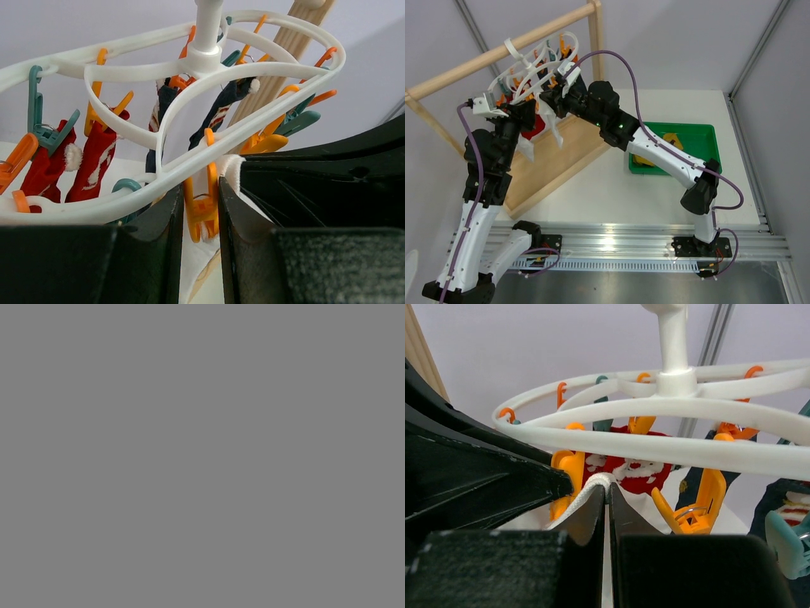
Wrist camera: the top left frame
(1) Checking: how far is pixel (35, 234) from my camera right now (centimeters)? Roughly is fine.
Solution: 4 cm
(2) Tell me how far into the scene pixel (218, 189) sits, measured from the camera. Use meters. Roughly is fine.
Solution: 0.14 m
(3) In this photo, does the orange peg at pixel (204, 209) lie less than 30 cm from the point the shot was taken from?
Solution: yep
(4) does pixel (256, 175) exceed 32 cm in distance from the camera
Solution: nope
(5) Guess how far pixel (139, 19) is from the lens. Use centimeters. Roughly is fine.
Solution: 52 cm
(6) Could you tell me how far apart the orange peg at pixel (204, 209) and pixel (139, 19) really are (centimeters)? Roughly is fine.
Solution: 51 cm
